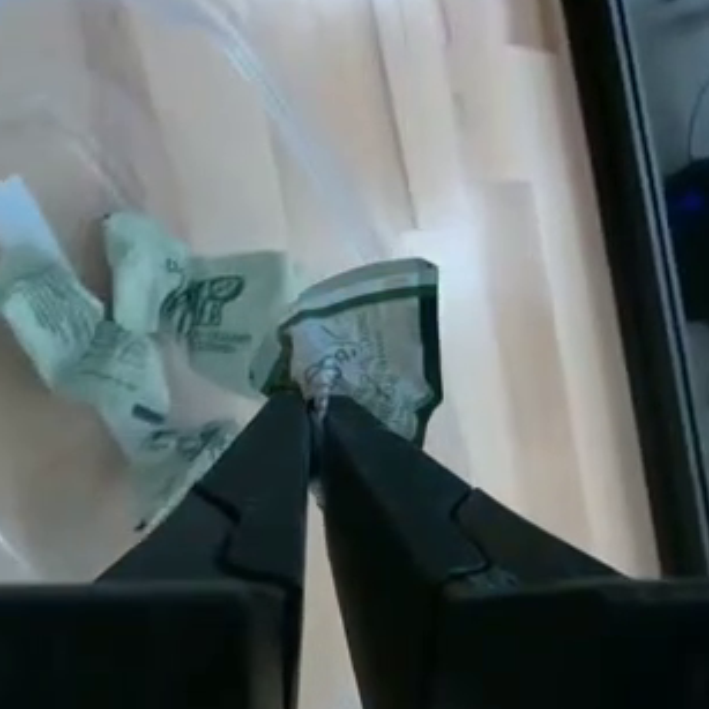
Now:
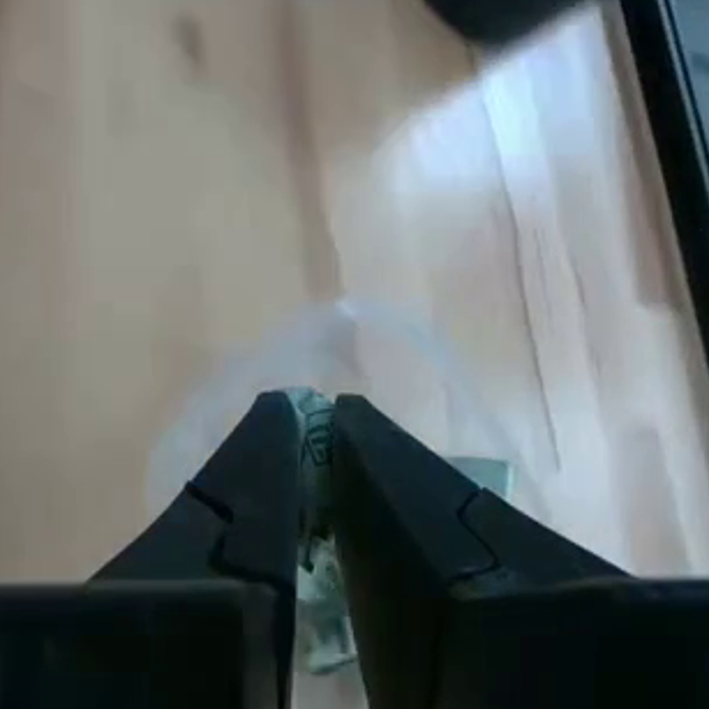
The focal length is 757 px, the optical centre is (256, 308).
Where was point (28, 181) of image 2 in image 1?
out of view
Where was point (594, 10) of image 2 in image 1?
out of view
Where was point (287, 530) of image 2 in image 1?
on the gripper
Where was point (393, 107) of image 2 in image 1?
out of view
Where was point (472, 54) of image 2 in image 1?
out of view
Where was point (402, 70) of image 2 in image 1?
out of view
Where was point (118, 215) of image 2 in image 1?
out of view
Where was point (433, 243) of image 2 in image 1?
out of view
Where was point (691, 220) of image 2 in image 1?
out of view
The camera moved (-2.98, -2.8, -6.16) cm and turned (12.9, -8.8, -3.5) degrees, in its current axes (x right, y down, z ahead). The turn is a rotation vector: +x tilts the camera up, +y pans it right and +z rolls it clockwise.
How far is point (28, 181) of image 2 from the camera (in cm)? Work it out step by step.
Match in image 1: out of view, so can't triangulate
Estimated depth ≈ 20.9 cm
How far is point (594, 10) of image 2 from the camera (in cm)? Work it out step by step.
Match in image 1: out of view, so can't triangulate
Estimated depth ≈ 40.1 cm
